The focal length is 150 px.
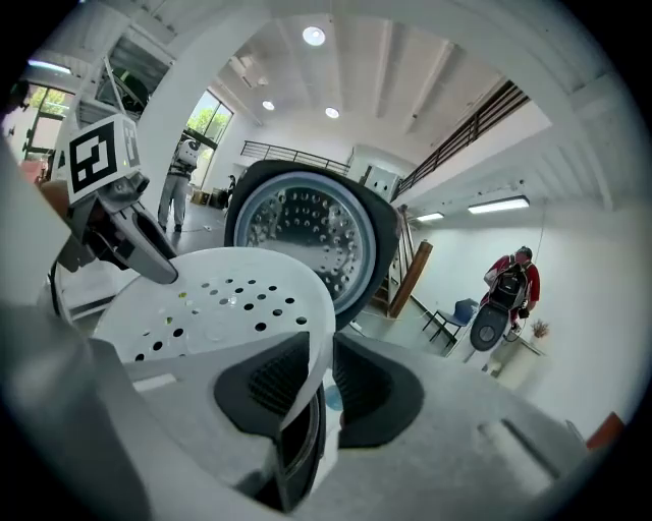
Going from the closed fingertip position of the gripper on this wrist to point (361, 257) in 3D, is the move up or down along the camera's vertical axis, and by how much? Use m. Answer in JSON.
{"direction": "up", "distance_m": 0.051}

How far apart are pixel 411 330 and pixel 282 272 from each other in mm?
2572

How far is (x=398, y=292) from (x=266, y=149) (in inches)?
278.93

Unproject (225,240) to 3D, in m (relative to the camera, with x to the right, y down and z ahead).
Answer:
(-0.170, -0.028, 0.243)

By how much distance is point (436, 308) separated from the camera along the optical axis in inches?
107.42

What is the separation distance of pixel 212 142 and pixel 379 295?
7691 millimetres

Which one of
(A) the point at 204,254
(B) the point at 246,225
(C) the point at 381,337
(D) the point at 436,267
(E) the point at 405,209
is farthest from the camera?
(E) the point at 405,209

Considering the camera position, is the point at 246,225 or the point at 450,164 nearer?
the point at 246,225

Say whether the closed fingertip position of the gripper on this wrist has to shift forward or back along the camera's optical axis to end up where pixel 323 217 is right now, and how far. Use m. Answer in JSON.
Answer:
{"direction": "forward", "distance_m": 0.107}

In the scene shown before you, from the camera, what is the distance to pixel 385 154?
4.951 meters

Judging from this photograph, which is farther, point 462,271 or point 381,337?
point 462,271

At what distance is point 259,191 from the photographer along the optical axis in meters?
0.214

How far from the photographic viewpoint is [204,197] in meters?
4.790

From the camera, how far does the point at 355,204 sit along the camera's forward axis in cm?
19.3

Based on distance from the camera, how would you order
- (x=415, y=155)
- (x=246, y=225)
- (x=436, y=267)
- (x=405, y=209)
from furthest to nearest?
(x=415, y=155) → (x=405, y=209) → (x=436, y=267) → (x=246, y=225)

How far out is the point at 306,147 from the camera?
532.2 cm

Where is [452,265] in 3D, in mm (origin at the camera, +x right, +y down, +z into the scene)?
(2764, 178, 2697)

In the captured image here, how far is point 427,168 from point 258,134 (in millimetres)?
6684

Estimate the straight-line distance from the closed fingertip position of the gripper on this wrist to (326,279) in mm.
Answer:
131

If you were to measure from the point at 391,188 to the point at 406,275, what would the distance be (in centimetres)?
457.4

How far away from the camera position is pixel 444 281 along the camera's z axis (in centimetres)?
278.9

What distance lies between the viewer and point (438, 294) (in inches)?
111.75

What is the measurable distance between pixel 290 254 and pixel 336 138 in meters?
6.659

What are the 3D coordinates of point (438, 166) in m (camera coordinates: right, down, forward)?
(2.353, -1.839, 2.421)

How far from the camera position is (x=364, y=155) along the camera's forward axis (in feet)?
16.808

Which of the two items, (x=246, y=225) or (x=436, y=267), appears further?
(x=436, y=267)

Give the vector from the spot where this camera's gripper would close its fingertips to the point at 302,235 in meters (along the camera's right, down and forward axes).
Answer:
(-0.024, -0.085, 0.121)
